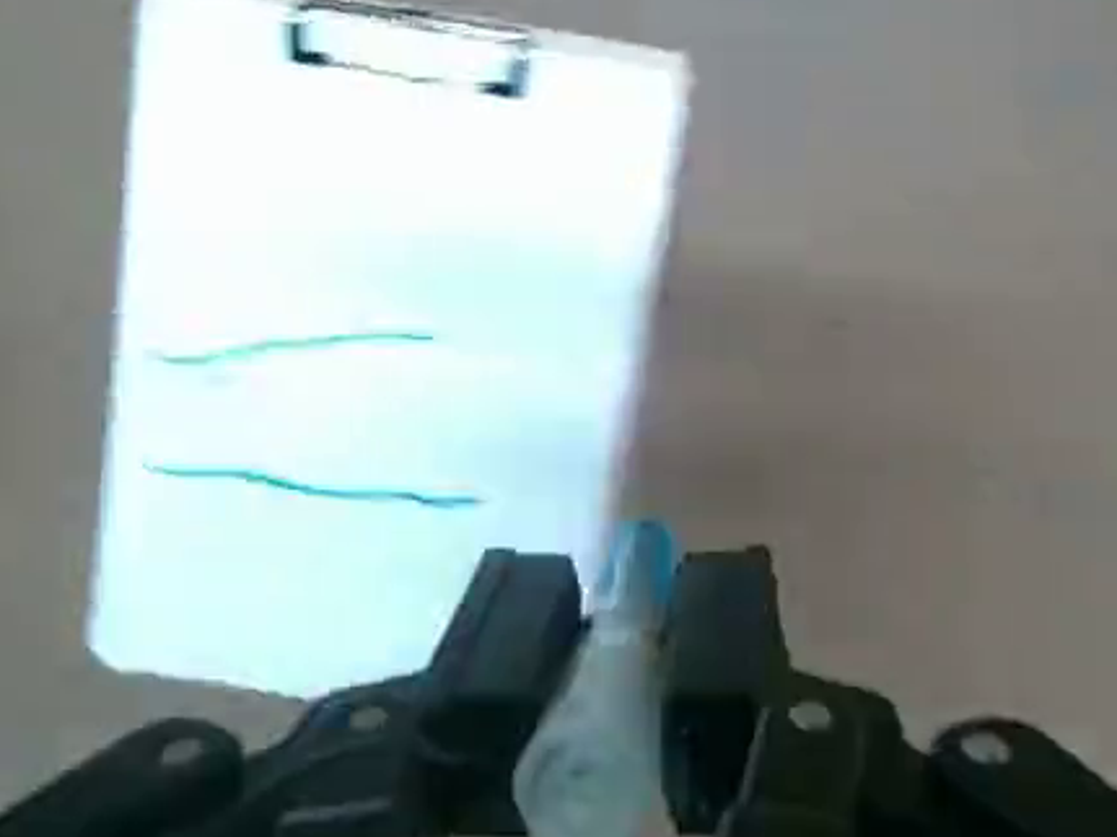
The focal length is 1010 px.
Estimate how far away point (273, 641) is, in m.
0.448
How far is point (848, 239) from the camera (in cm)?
41.8
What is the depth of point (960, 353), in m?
0.426
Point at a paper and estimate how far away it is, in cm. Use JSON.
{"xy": [397, 322], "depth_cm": 42.1}
